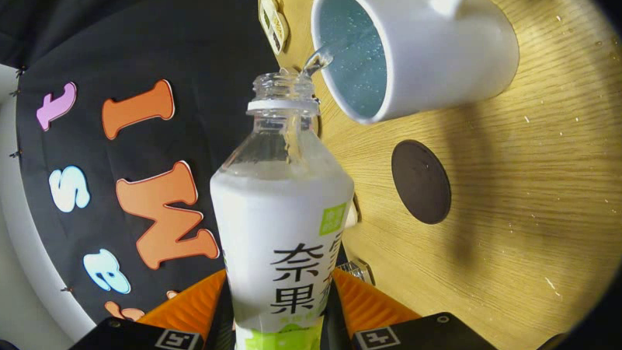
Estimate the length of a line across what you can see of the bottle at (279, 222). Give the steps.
Real size: about 5.2 cm
Edges: (219, 232), (351, 212)
Apparent size = sqrt((351 - 219)^2 + (232 - 212)^2) = 134 px
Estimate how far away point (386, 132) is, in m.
0.27
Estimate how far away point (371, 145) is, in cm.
32.7
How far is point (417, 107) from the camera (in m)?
0.08
